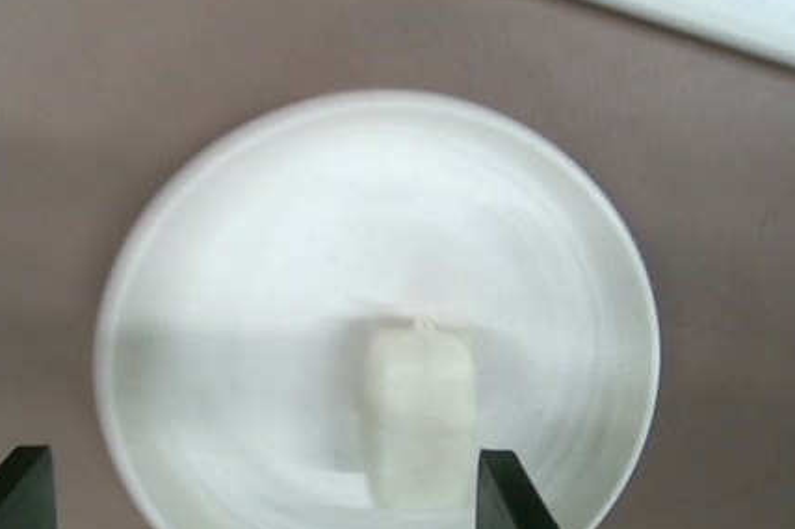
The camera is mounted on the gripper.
Prompt: Give me the side offset to the plate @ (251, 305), measured from the fingertips. Measure in cm. Answer in a sentence.
Response: Laterally, the plate lies away from the gripper tips by 1.1 cm left.

Prompt: Which one, up or down in the camera frame, makes the tool point straight at the plate? Answer in a sentence.
Response: In the wrist camera frame, the gripper points at the plate by going up.

Prompt: How far off is the small pale bun from the hand's fingertips in cm? Answer in a sentence.
Response: Right now, the small pale bun is 10.2 cm from the gripper tips.

Prompt: how far forward along the approach axis is the plate relative to the finger tips
Measure in cm. Answer in a sentence.
Response: Along where the gripper points, the separation between its tips and the plate is 10.4 cm.

